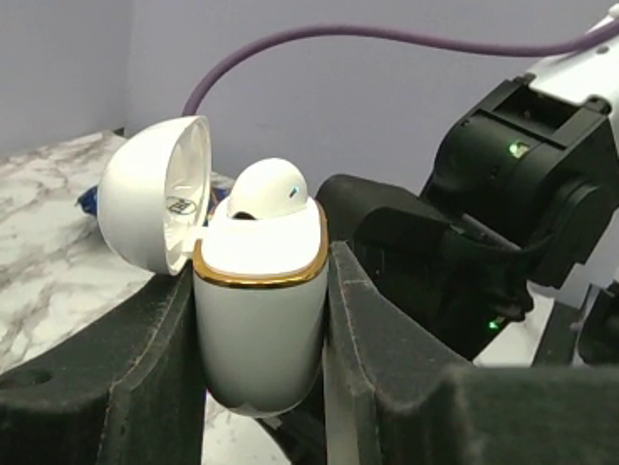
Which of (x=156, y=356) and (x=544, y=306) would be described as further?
(x=544, y=306)

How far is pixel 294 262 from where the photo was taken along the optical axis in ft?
0.364

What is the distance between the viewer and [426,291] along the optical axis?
0.996ft

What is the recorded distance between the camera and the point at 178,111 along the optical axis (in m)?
1.019

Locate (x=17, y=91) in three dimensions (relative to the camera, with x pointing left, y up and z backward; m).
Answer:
(0.394, 0.190, -0.862)

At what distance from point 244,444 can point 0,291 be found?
28.2cm

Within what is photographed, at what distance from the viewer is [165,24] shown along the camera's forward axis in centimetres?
97.7

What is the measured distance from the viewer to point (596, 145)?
29.9cm

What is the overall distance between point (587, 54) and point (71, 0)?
2.511 ft

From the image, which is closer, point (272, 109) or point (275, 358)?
point (275, 358)

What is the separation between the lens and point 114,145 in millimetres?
984

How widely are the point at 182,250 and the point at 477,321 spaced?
0.233m

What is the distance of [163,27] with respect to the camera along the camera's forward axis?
0.981 metres

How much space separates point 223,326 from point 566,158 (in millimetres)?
229

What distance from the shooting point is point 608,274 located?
797 millimetres

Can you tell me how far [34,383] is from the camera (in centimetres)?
7.3

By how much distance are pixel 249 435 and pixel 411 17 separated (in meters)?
0.533

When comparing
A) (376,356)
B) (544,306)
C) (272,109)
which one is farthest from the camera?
(272,109)

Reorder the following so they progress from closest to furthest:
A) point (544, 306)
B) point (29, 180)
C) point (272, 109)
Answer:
point (544, 306), point (29, 180), point (272, 109)

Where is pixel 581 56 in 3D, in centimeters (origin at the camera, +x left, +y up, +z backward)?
(-13.8, 8.9, -32.8)

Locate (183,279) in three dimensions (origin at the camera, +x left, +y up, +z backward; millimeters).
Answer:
(22, -8, -118)

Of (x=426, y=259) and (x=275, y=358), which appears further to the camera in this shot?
(x=426, y=259)

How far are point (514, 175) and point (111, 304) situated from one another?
43.7 cm
